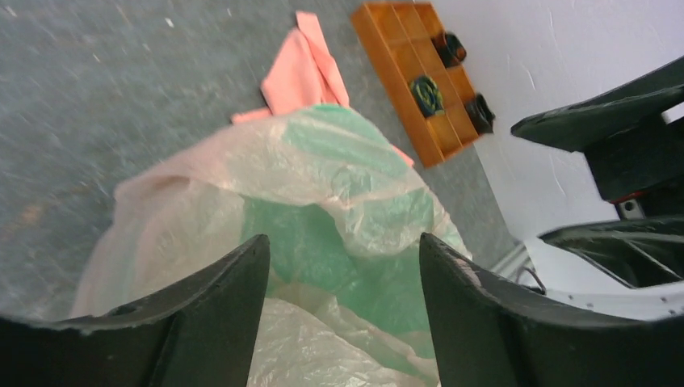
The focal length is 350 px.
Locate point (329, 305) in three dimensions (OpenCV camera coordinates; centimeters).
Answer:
(-0.9, 8.5, 26.5)

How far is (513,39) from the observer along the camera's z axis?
30.51 inches

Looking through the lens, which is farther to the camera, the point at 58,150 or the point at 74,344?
the point at 58,150

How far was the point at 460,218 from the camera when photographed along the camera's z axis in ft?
2.445

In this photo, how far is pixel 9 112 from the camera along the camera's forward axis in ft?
1.126

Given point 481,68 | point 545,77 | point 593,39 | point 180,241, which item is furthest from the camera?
point 481,68

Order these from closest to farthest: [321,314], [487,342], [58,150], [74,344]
[74,344] → [487,342] → [321,314] → [58,150]

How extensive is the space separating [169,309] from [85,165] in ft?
1.256

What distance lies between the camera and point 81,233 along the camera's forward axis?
351 millimetres

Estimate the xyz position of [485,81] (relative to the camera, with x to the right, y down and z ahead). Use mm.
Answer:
(350, -273, 839)

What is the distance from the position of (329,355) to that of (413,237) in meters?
0.112

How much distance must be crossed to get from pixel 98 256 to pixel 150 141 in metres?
0.140

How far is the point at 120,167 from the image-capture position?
387 millimetres

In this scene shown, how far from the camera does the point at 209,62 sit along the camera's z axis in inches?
19.21

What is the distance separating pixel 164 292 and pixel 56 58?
0.430m

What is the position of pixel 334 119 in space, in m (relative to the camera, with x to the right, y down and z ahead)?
(-0.005, -0.050, 0.237)

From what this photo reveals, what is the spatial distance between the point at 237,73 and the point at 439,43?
486 millimetres

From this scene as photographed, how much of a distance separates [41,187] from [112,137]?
8.3 centimetres

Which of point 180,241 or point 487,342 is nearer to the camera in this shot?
point 487,342

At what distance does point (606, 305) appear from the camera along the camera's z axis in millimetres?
739

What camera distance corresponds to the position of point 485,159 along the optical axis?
87.8cm

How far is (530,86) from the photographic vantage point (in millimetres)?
773

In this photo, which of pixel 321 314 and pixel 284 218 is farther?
pixel 321 314
